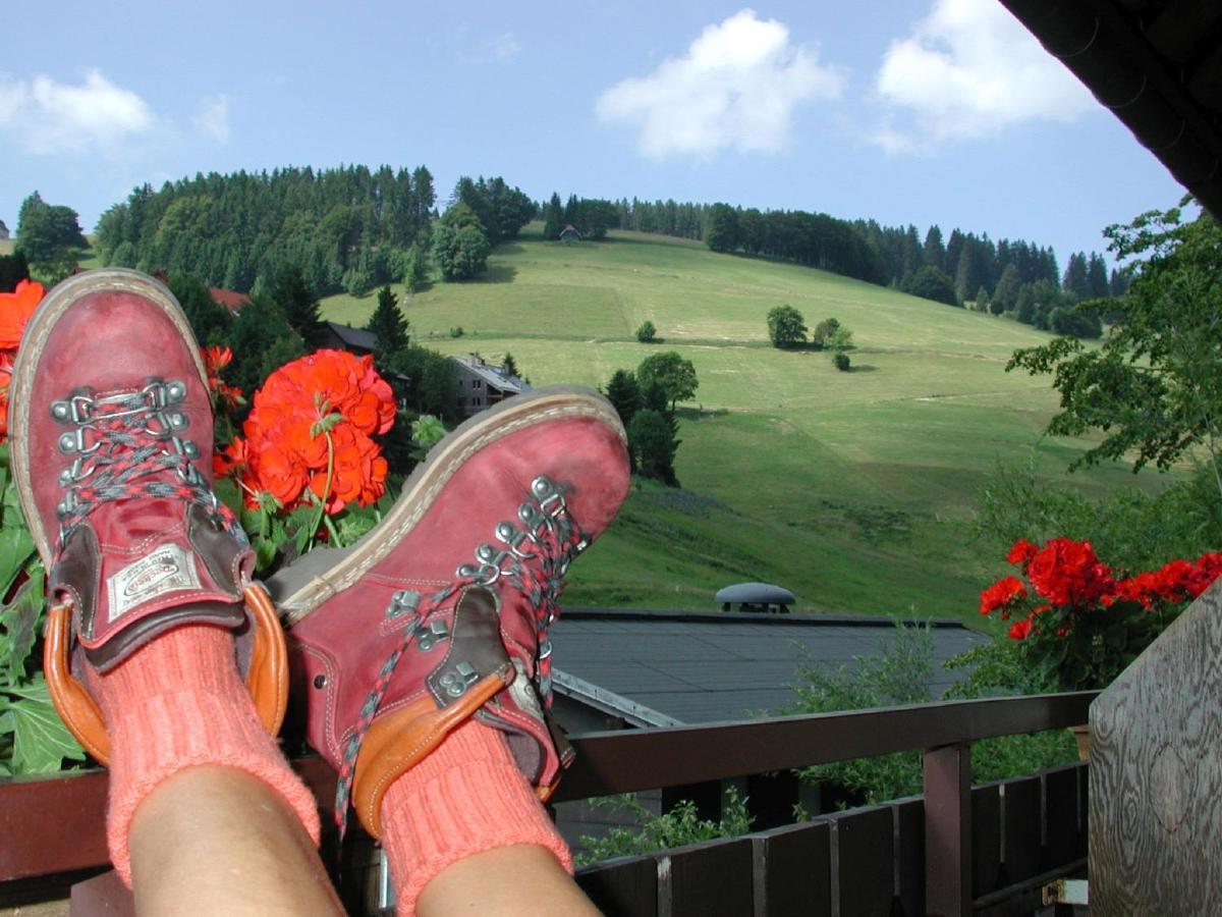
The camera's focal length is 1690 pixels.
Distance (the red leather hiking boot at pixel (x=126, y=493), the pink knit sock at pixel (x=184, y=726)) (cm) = 12.4
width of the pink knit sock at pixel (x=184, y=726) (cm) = 9.6
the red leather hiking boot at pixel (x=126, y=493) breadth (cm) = 9.8
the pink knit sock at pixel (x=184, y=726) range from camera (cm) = 84.3
